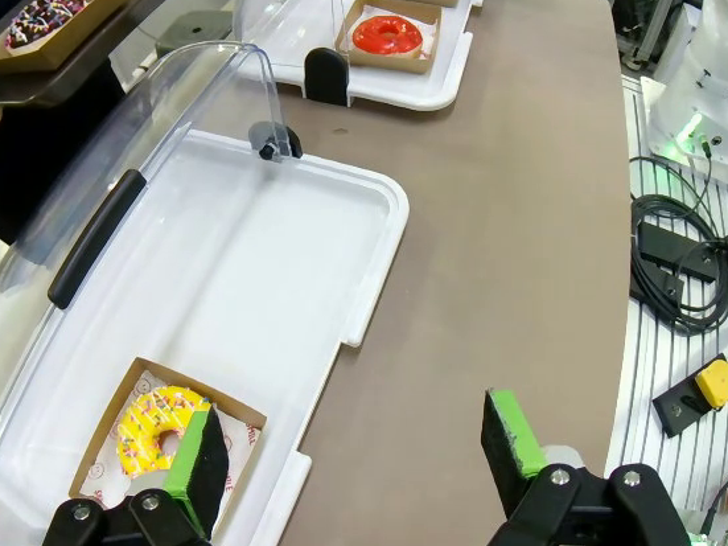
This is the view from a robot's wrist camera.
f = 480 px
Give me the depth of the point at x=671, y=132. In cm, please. About 72.9cm from the camera.
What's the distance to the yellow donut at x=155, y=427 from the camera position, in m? 0.343m or so.
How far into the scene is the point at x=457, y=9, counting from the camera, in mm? The depth is 661mm.
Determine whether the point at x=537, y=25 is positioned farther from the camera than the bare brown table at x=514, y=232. yes
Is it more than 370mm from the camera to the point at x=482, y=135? yes
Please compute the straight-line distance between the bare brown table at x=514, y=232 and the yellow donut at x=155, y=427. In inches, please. 15.3in
